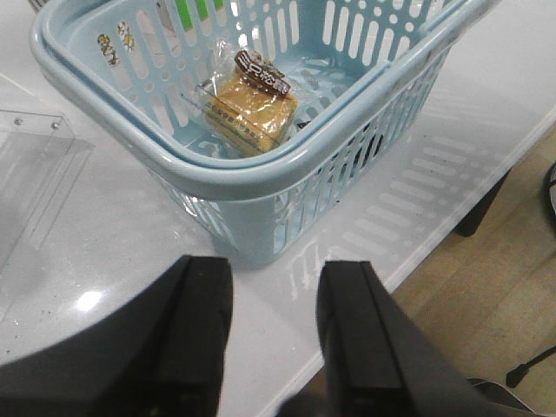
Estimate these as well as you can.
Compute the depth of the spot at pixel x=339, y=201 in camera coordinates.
41.7 cm.
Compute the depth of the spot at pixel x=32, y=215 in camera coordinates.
42.7 cm.
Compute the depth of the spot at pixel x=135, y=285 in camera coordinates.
38.0 cm.
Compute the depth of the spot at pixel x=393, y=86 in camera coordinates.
24.6 cm.
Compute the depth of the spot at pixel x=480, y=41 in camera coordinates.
53.6 cm.
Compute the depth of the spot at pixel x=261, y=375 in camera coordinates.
33.4 cm.
